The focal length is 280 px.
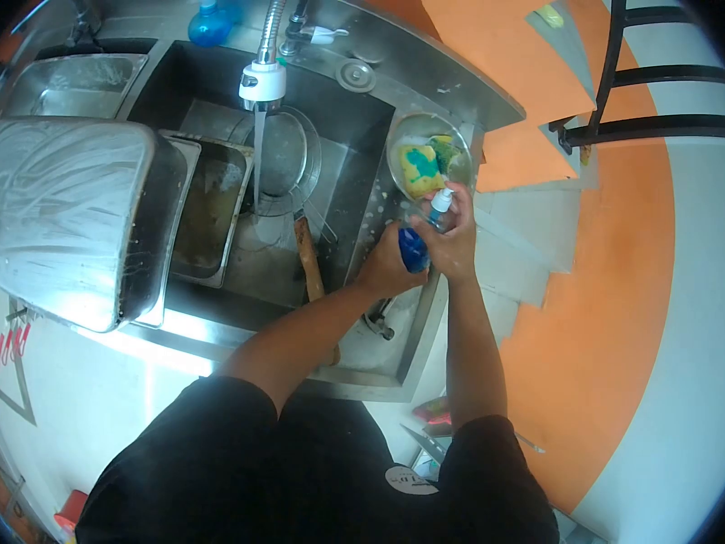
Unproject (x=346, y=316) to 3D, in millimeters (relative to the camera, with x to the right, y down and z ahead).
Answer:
(-23, 63, 396)

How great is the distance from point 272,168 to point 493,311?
1.45 meters

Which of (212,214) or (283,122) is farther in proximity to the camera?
(212,214)

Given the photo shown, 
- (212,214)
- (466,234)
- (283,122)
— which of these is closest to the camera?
(466,234)

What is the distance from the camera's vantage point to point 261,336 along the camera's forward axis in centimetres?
30.4

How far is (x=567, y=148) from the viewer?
528mm

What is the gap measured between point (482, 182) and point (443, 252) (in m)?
0.69

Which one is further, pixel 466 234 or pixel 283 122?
pixel 283 122

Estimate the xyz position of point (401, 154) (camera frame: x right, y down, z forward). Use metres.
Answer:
(0.075, -0.224, 0.494)

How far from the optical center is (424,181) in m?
0.50

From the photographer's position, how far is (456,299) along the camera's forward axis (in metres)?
0.41

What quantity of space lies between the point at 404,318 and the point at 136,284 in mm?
490

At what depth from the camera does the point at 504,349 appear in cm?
159.7

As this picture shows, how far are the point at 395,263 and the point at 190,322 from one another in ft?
1.22

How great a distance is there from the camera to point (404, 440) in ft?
5.01

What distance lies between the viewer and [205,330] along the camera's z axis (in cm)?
42.3

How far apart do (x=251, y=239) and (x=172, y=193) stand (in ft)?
1.25

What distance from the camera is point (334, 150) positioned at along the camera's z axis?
0.77m

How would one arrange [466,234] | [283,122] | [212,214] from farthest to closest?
[212,214] > [283,122] > [466,234]

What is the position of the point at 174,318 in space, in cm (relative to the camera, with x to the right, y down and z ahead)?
(-32.2, 7.9, 39.4)

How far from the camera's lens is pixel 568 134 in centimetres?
50.3

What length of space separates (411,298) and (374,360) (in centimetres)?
14.9

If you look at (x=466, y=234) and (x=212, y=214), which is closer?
(x=466, y=234)
